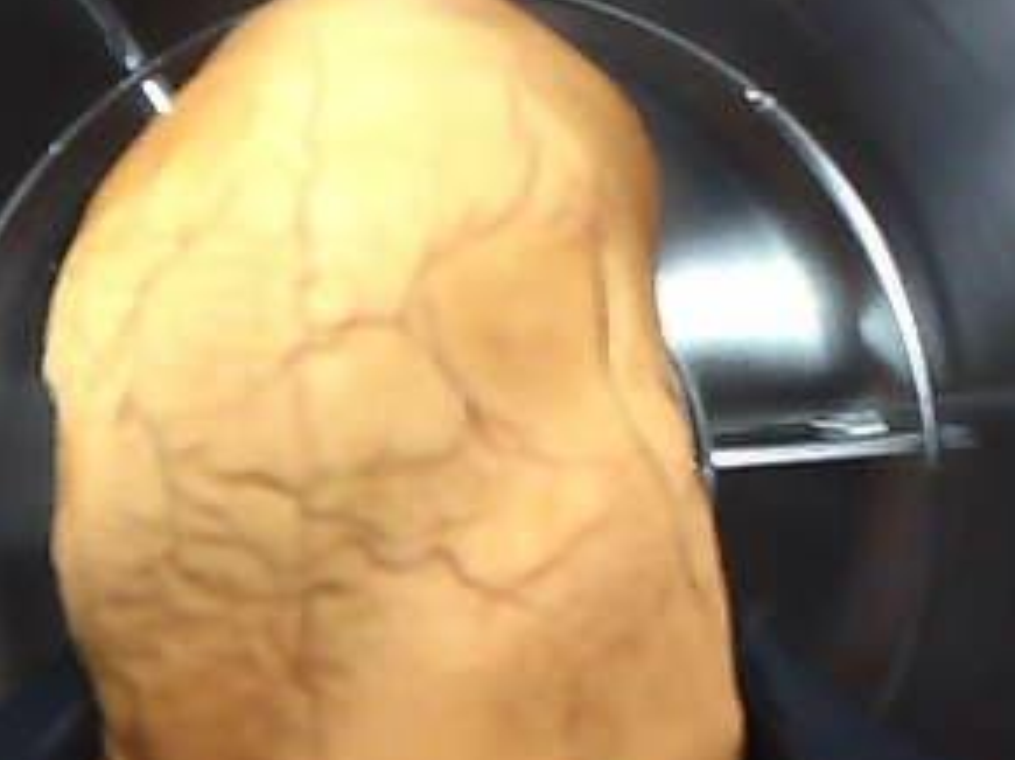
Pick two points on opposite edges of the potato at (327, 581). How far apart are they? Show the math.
Physical span ≈ 4.4 cm
Edge pixels: (67, 610), (714, 538)
Span in pixels = √((714 − 67)² + (610 − 538)²) = 651 px
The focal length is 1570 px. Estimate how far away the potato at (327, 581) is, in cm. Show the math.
Distance = focal length × physical span / span in pixels = 1570 × 4.4 / 651 = 10.6 cm
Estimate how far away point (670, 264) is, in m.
0.179
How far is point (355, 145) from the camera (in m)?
0.106
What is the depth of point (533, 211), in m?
0.108
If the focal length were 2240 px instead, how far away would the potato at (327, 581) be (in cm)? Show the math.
Distance = focal length × physical span / span in pixels = 2240 × 4.4 / 651 = 15.1 cm
